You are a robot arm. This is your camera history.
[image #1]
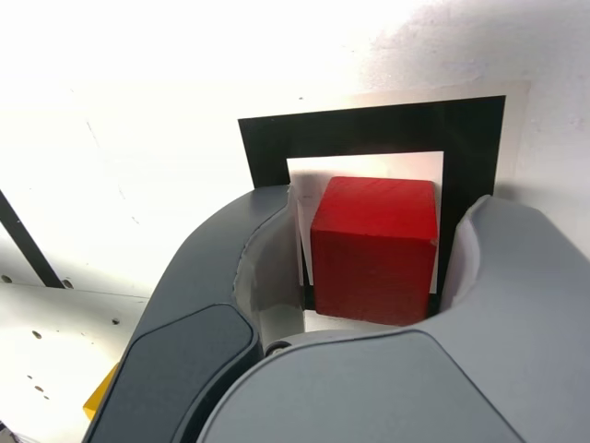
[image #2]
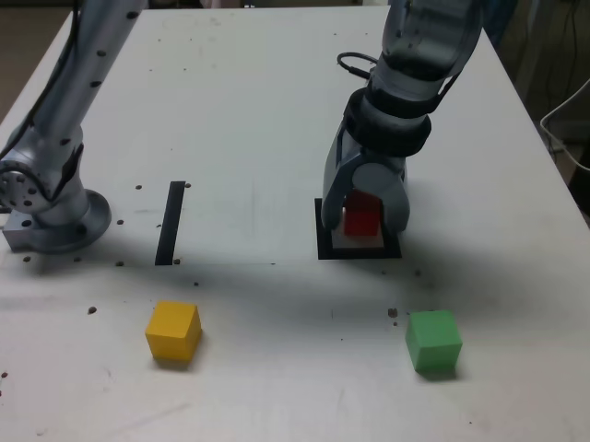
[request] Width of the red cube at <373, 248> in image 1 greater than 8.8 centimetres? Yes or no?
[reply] No.
